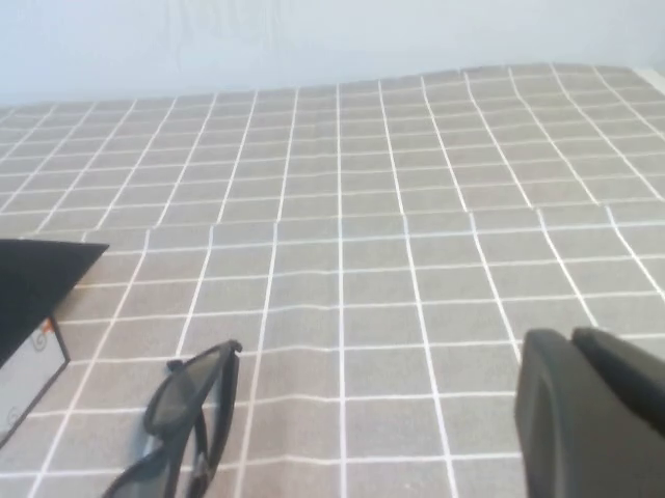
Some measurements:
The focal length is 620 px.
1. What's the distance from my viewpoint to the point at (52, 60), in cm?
About 76.3 cm
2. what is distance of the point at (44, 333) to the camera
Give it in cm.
About 34.6 cm
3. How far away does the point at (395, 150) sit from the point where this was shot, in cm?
About 59.5 cm
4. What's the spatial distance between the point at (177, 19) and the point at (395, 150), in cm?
About 32.8 cm
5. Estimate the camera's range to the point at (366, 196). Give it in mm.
About 520 mm
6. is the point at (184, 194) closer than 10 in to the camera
No
